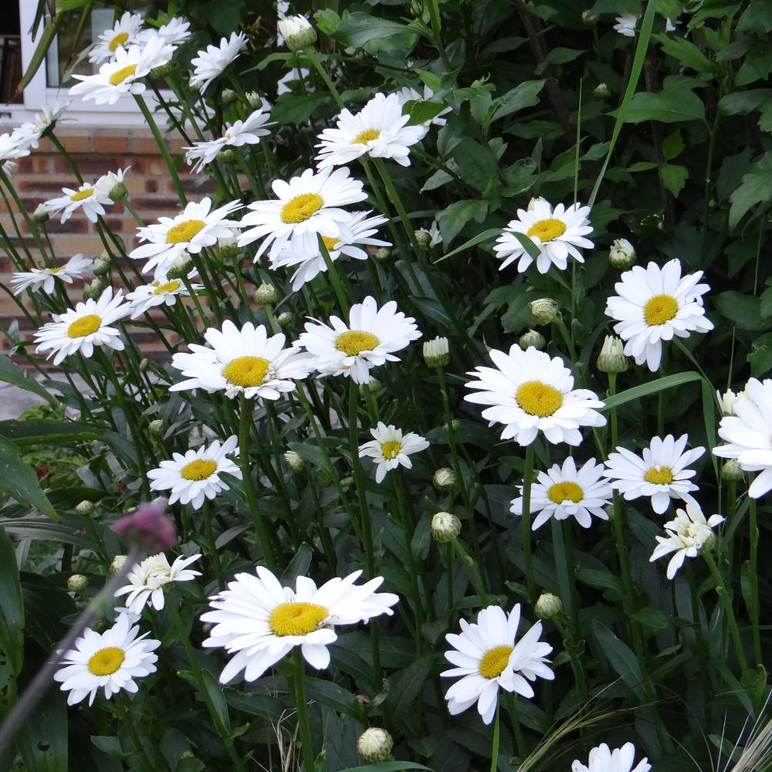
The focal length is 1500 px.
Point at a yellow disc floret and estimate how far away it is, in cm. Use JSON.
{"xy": [296, 618], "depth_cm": 75.2}
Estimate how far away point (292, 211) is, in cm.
97.8
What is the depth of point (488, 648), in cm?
86.5
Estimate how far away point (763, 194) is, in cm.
99.0
